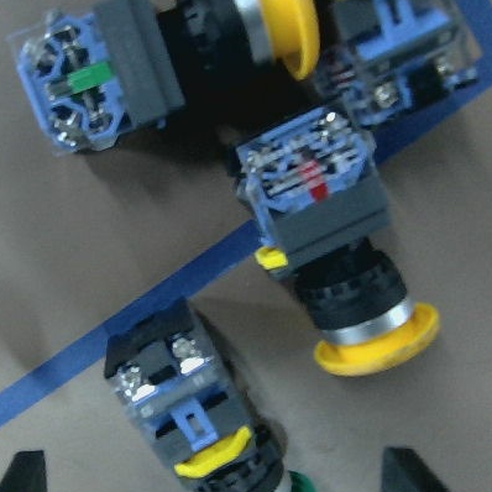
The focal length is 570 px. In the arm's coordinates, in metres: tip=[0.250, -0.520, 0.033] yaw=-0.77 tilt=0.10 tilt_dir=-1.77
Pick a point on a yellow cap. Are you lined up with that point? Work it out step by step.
Yellow cap: pixel (385, 352)
Going straight down, the gripper lands at: (215, 454)
Offset right in the picture ≈ 0.049 m
Offset up in the picture ≈ 0.028 m
Picture right, in the arm's axes = (cos(yaw), sin(yaw)) = (cos(-0.77), sin(-0.77)) = (0.718, -0.696)
Picture up, in the arm's axes = (-sin(yaw), cos(yaw)) = (0.696, 0.718)
Move = offset right × picture right + offset up × picture up = 0.049 × (0.718, -0.696) + 0.028 × (0.696, 0.718) = (0.055, -0.014) m
Target = tip + move = (0.250, -0.520) + (0.055, -0.014) = (0.305, -0.534) m
Distance to move = √(0.055² + (-0.014)²) = 0.057 m
Lined up (within 0.02 m)? 0.057 ≥ 0.02, so no
